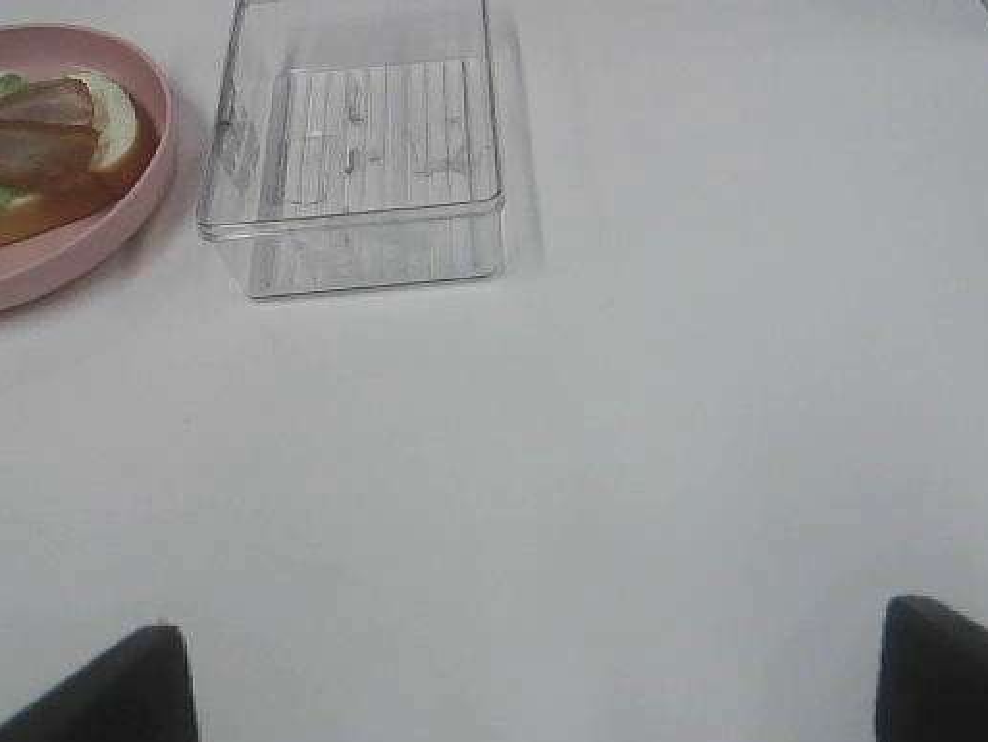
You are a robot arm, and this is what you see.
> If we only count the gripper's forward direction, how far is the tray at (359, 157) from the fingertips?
41.9 centimeters
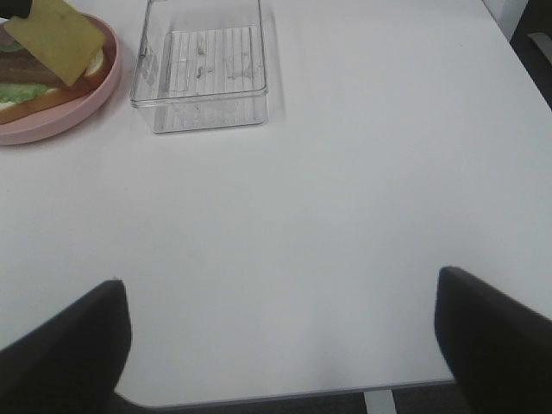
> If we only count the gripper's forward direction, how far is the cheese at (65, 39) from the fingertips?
38.6 centimeters
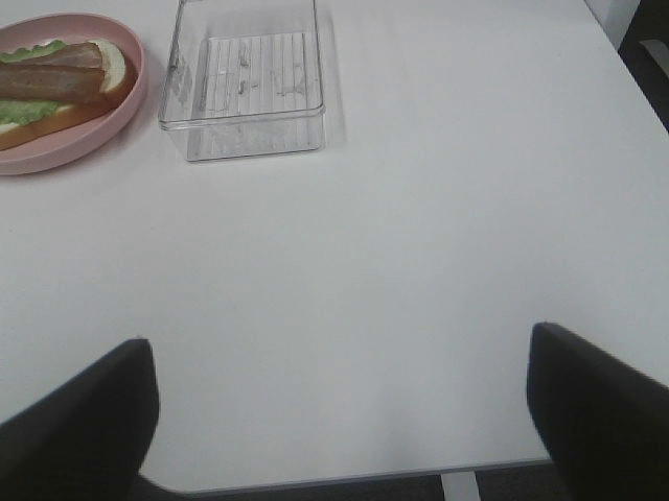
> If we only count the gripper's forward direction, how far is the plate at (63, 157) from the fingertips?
33.5 centimeters
